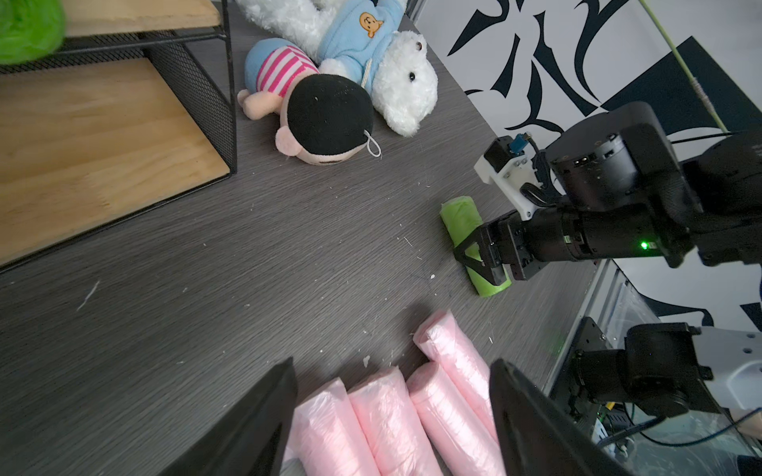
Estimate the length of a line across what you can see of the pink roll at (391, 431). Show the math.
Real span ≈ 4.9 cm
Edges: (367, 441), (419, 420)
Apparent span = √((419 - 367)² + (441 - 420)²) = 56 px
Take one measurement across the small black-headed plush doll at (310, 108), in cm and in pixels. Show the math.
Real span ≈ 10.1 cm
Edges: (283, 153), (332, 75)
Apparent span = √((332 - 283)² + (153 - 75)²) = 92 px
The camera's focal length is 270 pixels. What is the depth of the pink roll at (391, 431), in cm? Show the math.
Depth = focal length × real span / apparent span = 270 × 4.9 / 56 = 23.6 cm
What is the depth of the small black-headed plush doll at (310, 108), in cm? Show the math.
Depth = focal length × real span / apparent span = 270 × 10.1 / 92 = 29.6 cm
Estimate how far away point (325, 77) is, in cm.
30.3
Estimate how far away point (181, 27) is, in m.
0.159
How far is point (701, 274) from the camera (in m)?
0.519
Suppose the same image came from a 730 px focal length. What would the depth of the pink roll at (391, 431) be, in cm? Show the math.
Depth = focal length × real span / apparent span = 730 × 4.9 / 56 = 63.9 cm
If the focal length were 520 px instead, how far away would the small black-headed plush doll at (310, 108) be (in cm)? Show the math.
Depth = focal length × real span / apparent span = 520 × 10.1 / 92 = 57.1 cm
